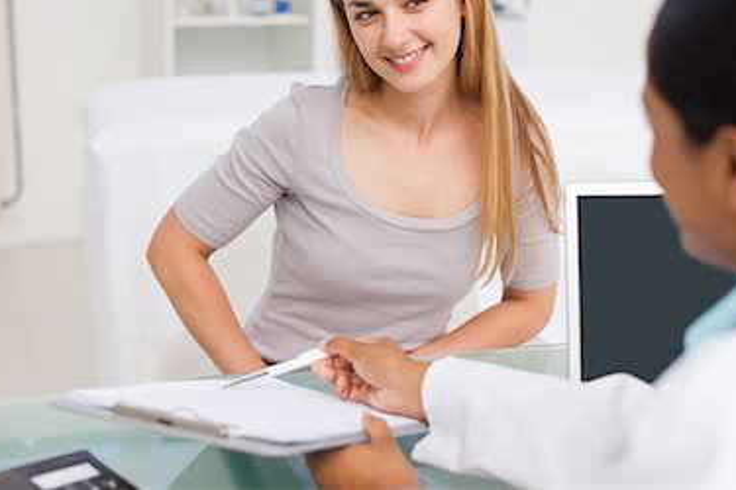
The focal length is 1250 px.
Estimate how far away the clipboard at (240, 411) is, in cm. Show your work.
Opposite edges: (56, 402), (423, 433)
Physical size: about 27.3 cm
Size in pixels = sqrt((423 - 56)^2 + (433 - 402)^2) = 368 px
Depth = focal length * physical size / size in pixels = 1250 * 27.3 / 368 = 92.7 cm
